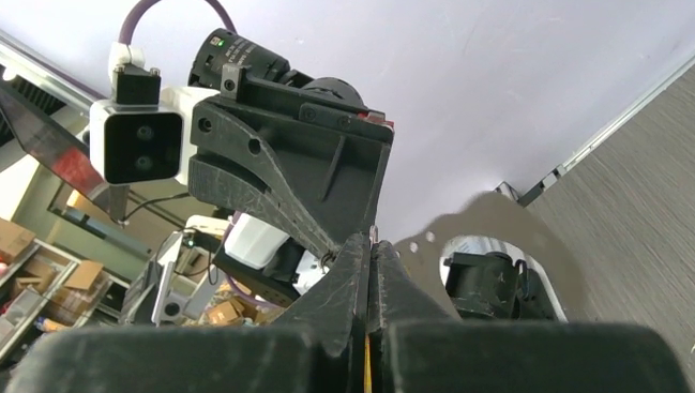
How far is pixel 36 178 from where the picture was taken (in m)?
4.31

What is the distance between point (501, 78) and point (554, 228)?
23.8 centimetres

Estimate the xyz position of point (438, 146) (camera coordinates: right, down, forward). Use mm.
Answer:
(150, -82, 750)

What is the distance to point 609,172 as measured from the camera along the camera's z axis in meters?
0.58

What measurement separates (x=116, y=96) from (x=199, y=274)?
617mm

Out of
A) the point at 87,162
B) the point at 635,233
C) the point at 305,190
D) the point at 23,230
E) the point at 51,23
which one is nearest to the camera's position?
the point at 305,190

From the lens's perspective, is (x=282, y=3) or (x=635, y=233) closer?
(x=635, y=233)

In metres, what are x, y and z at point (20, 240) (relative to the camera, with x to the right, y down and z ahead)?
(-2.433, 0.328, 3.609)

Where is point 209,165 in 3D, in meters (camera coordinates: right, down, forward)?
(-0.069, -0.016, 0.238)

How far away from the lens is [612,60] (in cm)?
65.6

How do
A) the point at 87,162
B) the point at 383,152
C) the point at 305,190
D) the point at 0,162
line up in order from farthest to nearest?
1. the point at 0,162
2. the point at 87,162
3. the point at 383,152
4. the point at 305,190

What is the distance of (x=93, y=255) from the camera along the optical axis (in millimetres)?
4158

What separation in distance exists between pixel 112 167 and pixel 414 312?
0.22m

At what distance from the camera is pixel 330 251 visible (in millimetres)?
178

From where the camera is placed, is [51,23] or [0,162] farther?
[0,162]

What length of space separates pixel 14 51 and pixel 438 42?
1.975ft

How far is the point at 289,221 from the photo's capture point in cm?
20.5

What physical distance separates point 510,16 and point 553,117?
177 mm

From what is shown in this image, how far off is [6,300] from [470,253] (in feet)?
12.87

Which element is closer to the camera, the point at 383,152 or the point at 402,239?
the point at 383,152

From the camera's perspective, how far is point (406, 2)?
0.64 meters

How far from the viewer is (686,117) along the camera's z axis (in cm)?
52.7

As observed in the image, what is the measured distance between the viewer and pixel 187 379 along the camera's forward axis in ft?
0.11
